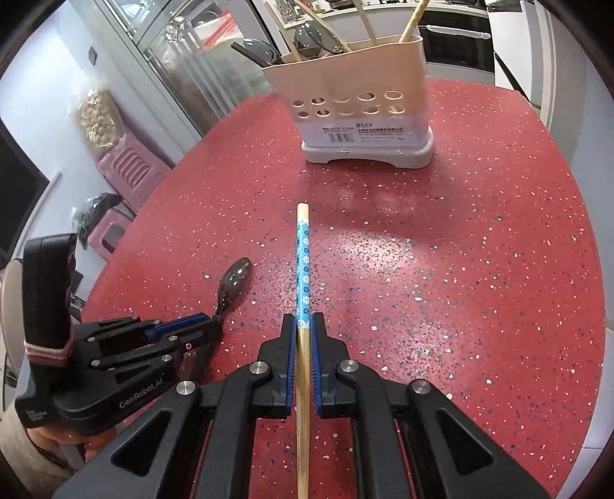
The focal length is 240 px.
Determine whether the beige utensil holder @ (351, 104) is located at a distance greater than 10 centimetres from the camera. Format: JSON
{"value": true}

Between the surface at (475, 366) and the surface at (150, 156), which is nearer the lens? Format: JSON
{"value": "surface at (475, 366)"}

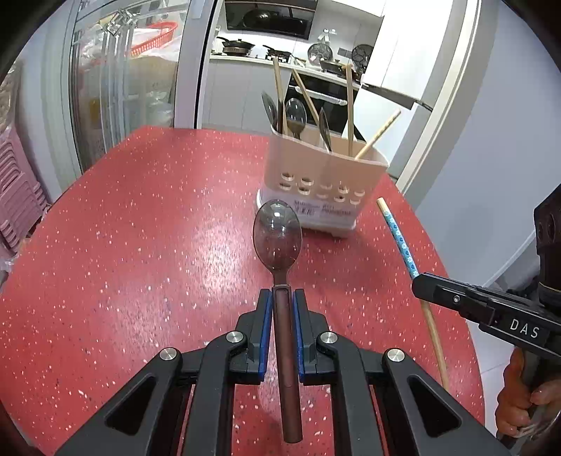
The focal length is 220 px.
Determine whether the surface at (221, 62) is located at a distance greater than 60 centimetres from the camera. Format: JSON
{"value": true}

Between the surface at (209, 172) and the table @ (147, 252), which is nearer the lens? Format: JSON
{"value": "table @ (147, 252)"}

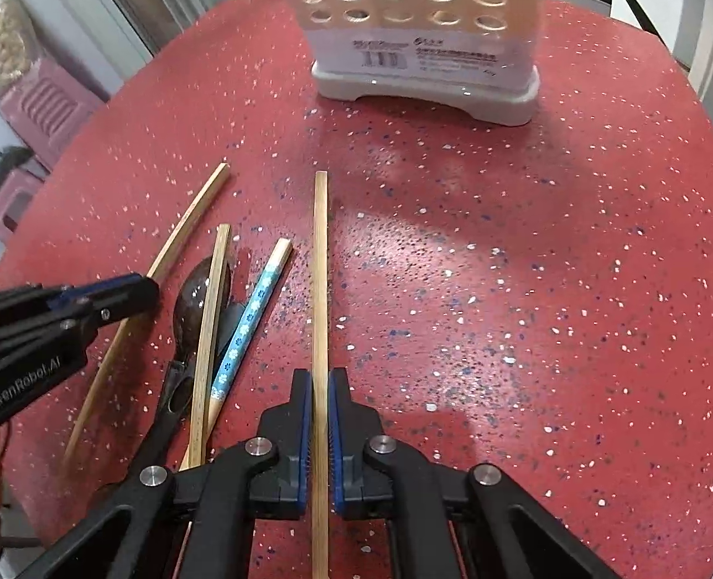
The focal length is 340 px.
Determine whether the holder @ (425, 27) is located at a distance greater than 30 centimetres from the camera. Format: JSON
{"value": false}

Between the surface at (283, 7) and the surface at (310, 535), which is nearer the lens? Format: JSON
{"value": "surface at (310, 535)"}

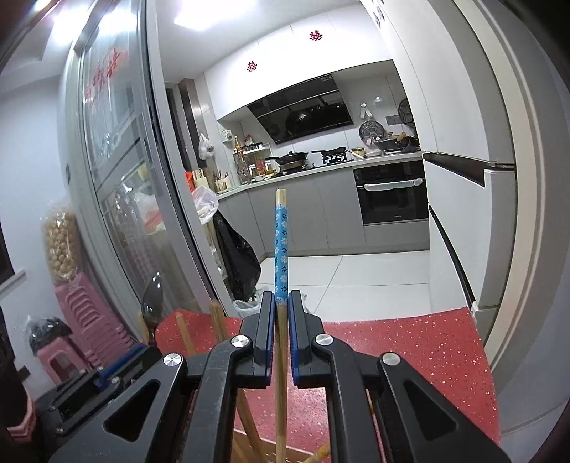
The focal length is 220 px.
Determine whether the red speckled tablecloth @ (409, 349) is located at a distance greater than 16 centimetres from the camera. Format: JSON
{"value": true}

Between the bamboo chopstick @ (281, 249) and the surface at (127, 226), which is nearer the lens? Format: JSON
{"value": "bamboo chopstick @ (281, 249)"}

